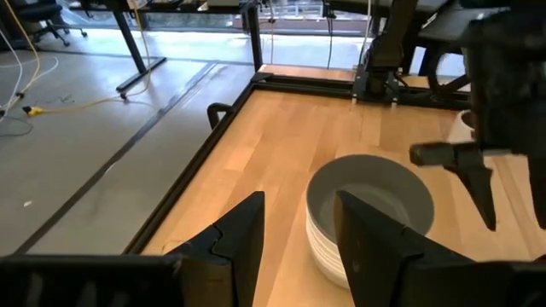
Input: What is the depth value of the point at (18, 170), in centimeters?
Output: 203.3 centimeters, roughly.
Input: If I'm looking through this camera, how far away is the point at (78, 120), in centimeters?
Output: I'd say 247.5 centimeters.
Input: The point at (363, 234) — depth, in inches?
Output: Roughly 3.0 inches from the viewpoint.
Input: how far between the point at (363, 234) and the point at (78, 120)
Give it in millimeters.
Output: Roughly 3027 millimeters.
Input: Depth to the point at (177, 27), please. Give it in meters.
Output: That's 3.942 meters.
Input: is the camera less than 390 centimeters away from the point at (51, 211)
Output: Yes
